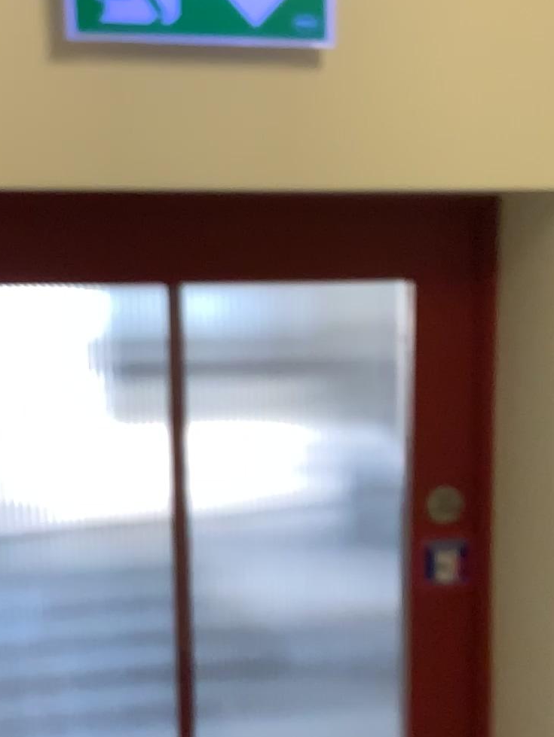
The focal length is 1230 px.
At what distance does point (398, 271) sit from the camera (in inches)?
76.6

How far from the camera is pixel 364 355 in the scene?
11.2 ft

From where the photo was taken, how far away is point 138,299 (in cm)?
192

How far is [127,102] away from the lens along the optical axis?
151 centimetres

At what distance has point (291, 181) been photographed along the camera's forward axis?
1551mm

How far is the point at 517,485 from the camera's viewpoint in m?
1.89

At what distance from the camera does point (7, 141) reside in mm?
1496

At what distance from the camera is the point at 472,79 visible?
1.58m

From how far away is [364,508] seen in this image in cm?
333

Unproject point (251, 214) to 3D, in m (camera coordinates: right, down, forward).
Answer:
(-0.04, -0.23, 1.90)
